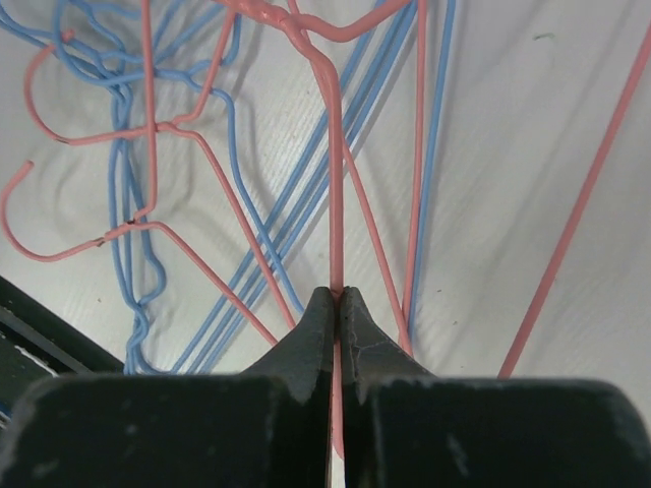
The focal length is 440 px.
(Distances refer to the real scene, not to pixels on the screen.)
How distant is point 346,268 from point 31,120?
0.749 feet

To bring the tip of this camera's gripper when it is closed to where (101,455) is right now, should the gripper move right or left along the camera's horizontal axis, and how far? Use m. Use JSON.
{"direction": "left", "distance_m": 0.020}

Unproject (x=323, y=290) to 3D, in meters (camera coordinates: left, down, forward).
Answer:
(0.000, 0.014, 0.138)

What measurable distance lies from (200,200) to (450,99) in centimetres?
15.6

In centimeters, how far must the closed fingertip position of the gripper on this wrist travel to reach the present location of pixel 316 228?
10.9

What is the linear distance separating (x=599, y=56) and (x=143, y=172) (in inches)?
10.13

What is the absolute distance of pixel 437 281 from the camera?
0.796 feet

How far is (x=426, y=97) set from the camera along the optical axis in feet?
0.734

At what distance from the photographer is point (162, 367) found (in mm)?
309

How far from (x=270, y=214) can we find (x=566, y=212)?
0.526 ft

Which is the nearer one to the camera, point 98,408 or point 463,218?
point 98,408

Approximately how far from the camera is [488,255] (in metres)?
0.232

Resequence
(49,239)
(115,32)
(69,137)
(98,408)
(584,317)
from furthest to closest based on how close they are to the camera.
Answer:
(49,239), (69,137), (115,32), (584,317), (98,408)

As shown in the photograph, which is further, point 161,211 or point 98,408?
point 161,211

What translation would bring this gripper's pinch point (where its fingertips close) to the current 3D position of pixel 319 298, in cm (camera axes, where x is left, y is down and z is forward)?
(0.6, -0.1, -2.0)

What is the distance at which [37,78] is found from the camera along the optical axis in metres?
0.284

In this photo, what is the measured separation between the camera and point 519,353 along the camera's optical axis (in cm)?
23.9

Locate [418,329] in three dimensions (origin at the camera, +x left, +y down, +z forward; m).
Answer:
(-0.054, 0.050, 0.252)

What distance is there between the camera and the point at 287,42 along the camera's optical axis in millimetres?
236

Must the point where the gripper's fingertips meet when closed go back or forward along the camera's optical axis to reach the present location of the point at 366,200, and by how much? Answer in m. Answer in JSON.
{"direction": "forward", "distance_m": 0.094}

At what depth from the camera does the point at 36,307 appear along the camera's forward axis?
13.06 inches

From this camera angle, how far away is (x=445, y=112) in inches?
8.78

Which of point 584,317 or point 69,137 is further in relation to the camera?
point 69,137

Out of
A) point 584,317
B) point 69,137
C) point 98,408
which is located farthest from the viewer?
point 69,137

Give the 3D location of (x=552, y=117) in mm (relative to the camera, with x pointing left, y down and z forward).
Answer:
(-111, -62, 210)

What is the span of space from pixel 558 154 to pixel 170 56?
21.9 centimetres

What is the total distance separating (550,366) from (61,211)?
32.2 centimetres
